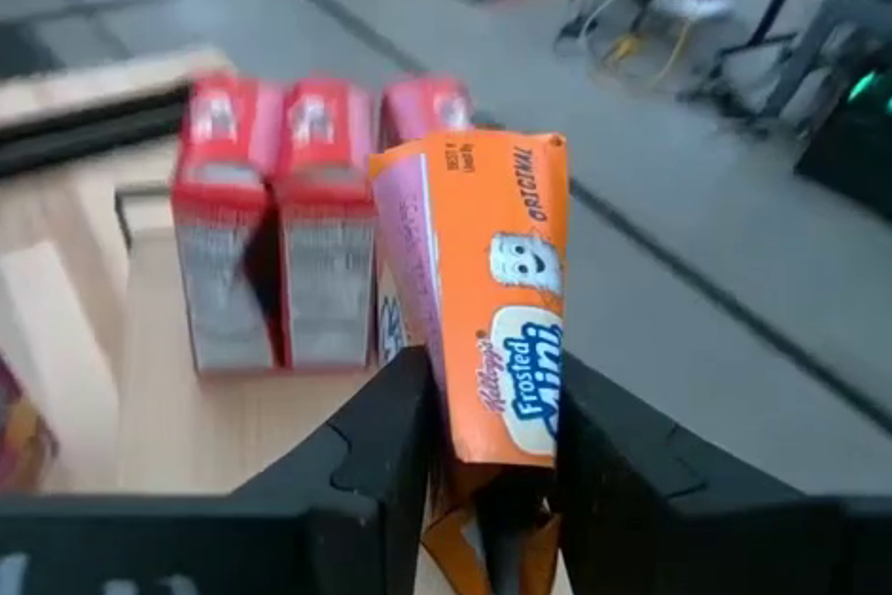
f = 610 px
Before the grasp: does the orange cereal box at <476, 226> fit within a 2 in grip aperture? Yes
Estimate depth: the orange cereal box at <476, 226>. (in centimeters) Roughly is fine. The orange cereal box at <476, 226> sits about 10 cm away.
